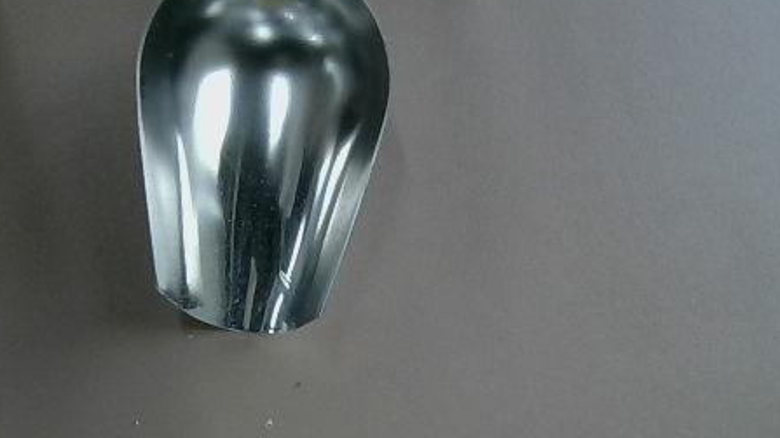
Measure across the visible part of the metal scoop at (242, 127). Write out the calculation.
Physical size ~ 9.2 cm
Opposite edges: (140, 127), (381, 127)
Size in the image = 381 - 140 = 241 px
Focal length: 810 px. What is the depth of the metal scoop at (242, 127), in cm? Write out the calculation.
Depth = focal length * physical size / size in the image = 810 * 9.2 / 241 = 30.9 cm
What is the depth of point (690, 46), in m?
0.350
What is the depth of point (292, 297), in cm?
32.9
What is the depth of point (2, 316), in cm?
34.3
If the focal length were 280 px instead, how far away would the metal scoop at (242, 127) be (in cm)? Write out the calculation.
Depth = focal length * physical size / size in the image = 280 * 9.2 / 241 = 10.7 cm
